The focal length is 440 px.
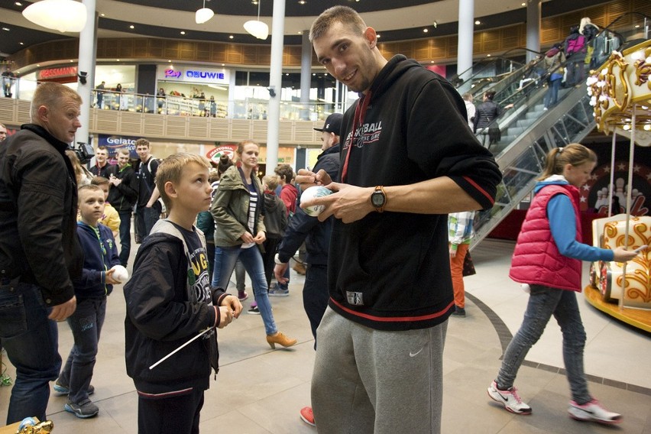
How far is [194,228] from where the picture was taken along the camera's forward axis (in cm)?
204

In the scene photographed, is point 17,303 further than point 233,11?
No

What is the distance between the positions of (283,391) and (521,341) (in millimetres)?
1645

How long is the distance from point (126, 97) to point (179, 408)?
20384 mm

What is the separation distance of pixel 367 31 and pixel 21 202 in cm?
160

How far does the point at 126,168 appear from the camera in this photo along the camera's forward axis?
6293mm

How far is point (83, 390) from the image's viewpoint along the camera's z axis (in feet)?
8.73

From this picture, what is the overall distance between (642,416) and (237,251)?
11.1 ft

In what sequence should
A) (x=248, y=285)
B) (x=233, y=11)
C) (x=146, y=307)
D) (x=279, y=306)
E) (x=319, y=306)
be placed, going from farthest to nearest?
(x=233, y=11), (x=248, y=285), (x=279, y=306), (x=319, y=306), (x=146, y=307)

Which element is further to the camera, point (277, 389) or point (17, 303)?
point (277, 389)

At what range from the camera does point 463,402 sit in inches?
118

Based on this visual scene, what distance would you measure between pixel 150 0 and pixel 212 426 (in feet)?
63.6

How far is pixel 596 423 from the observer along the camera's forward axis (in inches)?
109

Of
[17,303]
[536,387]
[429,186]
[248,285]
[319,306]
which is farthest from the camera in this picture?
[248,285]

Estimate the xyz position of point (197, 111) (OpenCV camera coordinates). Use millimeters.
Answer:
(-5915, -4856, 20109)

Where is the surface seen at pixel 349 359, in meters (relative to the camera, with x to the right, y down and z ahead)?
(0.08, 0.47, 1.42)

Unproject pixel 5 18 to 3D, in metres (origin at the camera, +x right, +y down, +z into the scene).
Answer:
(-14.69, -9.11, 19.98)

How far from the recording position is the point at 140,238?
702 centimetres

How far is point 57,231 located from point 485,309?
500 centimetres

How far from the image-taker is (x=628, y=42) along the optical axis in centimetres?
1070

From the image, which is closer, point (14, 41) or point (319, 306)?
point (319, 306)

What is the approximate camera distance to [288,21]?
1948 centimetres

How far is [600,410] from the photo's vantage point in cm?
273
